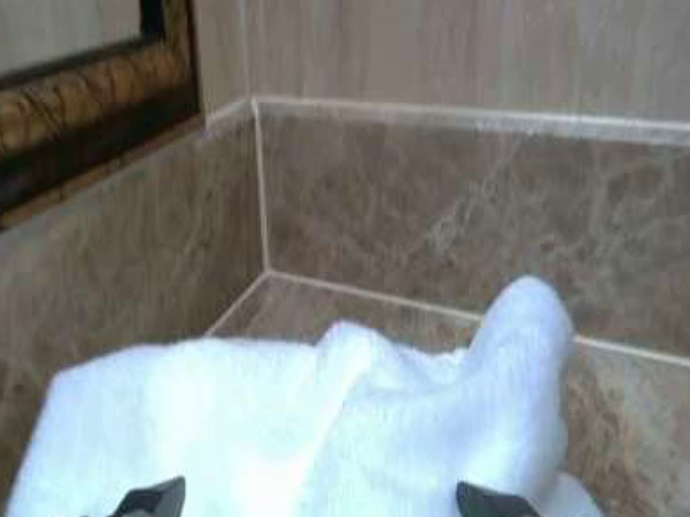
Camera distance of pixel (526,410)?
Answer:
23.1 centimeters
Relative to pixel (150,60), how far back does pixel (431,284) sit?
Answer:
11.6 centimeters
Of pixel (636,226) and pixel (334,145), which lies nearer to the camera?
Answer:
Pixel (636,226)
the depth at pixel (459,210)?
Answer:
45.2 centimeters
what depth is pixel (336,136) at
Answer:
47.5 centimeters
